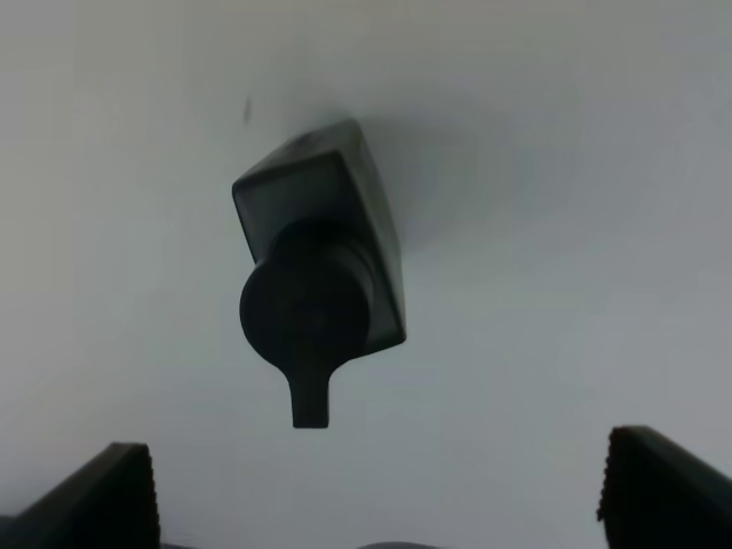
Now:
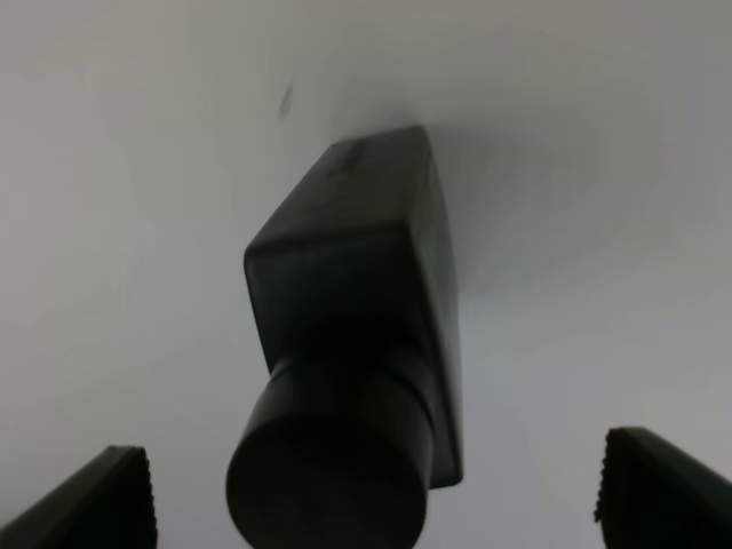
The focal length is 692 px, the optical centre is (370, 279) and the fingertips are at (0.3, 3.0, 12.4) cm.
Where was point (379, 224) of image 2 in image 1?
[322, 155]
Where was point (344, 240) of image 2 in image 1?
[300, 169]
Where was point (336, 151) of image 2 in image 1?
[290, 140]
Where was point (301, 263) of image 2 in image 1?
[272, 190]
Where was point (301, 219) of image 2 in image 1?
[268, 164]
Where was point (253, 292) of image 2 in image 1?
[242, 214]
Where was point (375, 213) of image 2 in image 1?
[319, 151]
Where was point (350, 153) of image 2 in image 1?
[300, 139]
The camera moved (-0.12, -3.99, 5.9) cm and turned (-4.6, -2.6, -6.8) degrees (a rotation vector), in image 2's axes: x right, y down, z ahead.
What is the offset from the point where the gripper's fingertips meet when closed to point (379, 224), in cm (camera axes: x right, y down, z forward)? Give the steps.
Same point in image 1: (322, 155)
Lens distortion: small
Without the rotation = (322, 155) rotated by (4.6, 2.6, 6.8) degrees = (371, 94)
Disparity in y = 94 − 224 = -130 px
Pixels from centre = 94 − 279 = -185 px
Depth = (focal length × move down − pixels from centre × move ahead) / disparity = (692 × (-3.99) − (-185) × 5.9) / (-130) = (-2761.08 − (-1091.5)) / (-130) = -1669.58 / (-130) = 12.8 cm
Right of the camera = (x − centre x) × depth / focal length = (379 − 370) × 12.8 / 692 = 0.2 cm
Down from the camera = (y − centre y) × depth / focal length = (224 − 279) × 12.8 / 692 = -1.0 cm
Offset = (right, down, depth) − fingertips = (0.2, -1.0, 12.8) − (0.3, 3.0, 12.4) = (-0.1, -4.0, 0.4) cm
If I closed now, would that point be between the fingertips? no
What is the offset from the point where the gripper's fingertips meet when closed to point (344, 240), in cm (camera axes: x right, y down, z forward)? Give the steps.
Same point in image 1: (300, 169)
Lens distortion: small
Without the rotation = (300, 169) rotated by (4.6, 2.6, 6.8) degrees = (348, 106)
Disparity in y = 106 − 240 = -134 px
Pixels from centre = 106 − 279 = -173 px
Depth = (focal length × move down − pixels from centre × move ahead) / disparity = (692 × (-3.99) − (-173) × 5.9) / (-134) = (-2761.08 − (-1020.7)) / (-134) = -1740.38 / (-134) = 13.0 cm
Right of the camera = (x − centre x) × depth / focal length = (344 − 370) × 13.0 / 692 = -0.5 cm
Down from the camera = (y − centre y) × depth / focal length = (240 − 279) × 13.0 / 692 = -0.7 cm
Offset = (right, down, depth) − fingertips = (-0.5, -0.7, 13.0) − (0.3, 3.0, 12.4) = (-0.8, -3.7, 0.6) cm
If I closed now, would that point be between the fingertips? no
